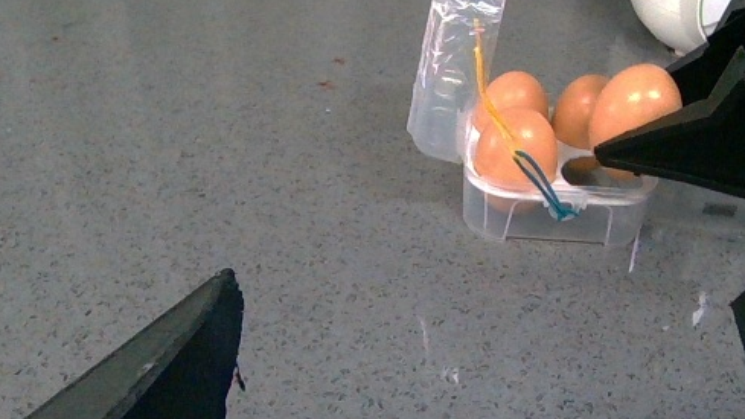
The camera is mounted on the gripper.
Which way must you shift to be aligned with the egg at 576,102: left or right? right
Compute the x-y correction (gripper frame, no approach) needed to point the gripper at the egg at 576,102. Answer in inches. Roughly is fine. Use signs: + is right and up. (3, -3)
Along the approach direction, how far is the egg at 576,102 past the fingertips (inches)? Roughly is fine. 9
